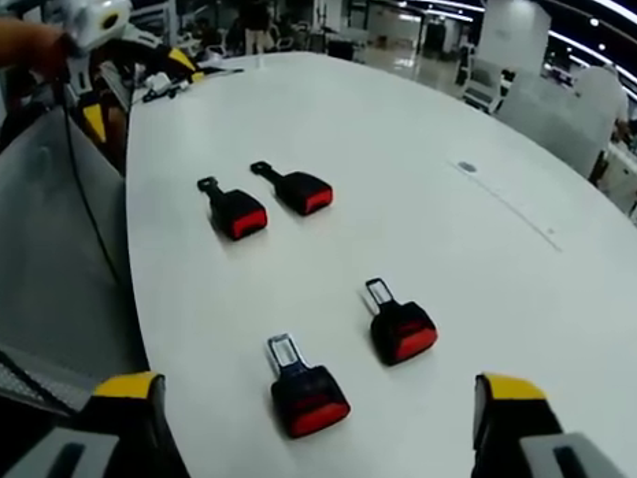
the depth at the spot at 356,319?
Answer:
The distance between the camera and the spot at 356,319 comes out to 26.6 centimetres.
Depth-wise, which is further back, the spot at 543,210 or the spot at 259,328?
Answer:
Ranking the spot at 543,210 and the spot at 259,328 by depth, the farther comes out as the spot at 543,210.
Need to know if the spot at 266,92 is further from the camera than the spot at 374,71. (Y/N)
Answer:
N.
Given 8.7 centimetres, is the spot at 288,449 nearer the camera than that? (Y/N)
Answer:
N.
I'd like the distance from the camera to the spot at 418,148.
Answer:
The range from the camera to the spot at 418,148 is 56.4 centimetres.
